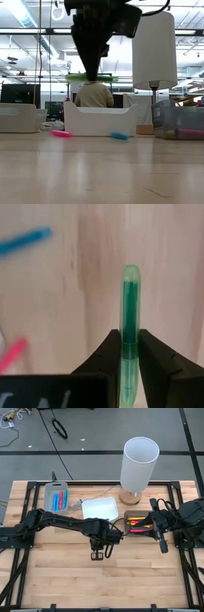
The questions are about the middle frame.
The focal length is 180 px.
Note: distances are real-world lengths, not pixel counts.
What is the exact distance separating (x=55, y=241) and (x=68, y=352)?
12.9 cm

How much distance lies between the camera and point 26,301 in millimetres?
210

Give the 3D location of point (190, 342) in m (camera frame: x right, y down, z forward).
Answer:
(0.108, 0.045, 0.218)

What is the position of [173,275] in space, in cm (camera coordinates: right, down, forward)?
(7.8, -3.3, 19.4)

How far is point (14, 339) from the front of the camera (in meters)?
0.23

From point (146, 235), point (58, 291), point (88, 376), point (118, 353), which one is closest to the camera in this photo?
point (88, 376)

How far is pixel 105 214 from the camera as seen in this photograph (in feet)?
0.59

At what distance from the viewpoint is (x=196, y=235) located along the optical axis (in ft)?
0.59

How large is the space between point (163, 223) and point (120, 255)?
0.05m

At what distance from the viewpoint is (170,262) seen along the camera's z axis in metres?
0.19

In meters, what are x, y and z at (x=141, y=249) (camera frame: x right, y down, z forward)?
(0.041, -0.058, 0.188)

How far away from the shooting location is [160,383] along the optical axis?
0.219ft

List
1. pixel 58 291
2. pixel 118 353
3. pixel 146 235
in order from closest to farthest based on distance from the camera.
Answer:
pixel 118 353 < pixel 146 235 < pixel 58 291

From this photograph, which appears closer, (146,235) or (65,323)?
(146,235)

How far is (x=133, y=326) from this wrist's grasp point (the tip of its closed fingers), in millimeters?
13

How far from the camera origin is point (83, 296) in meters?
0.21

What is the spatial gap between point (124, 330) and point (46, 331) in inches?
5.66

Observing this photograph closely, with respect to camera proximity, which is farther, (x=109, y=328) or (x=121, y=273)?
(x=109, y=328)

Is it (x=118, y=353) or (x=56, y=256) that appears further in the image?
(x=56, y=256)

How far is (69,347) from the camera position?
22.6 cm

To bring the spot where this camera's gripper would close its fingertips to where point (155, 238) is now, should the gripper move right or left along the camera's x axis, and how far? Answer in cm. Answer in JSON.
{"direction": "right", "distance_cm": 3.7}

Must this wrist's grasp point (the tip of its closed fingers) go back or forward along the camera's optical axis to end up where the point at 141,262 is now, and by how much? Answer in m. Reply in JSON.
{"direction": "forward", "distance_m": 0.083}

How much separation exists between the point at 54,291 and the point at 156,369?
159 millimetres

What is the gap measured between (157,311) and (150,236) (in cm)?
8.2

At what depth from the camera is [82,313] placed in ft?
0.69

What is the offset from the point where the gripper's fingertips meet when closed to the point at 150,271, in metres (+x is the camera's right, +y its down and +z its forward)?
(0.035, -0.057, 0.085)

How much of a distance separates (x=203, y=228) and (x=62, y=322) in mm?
181
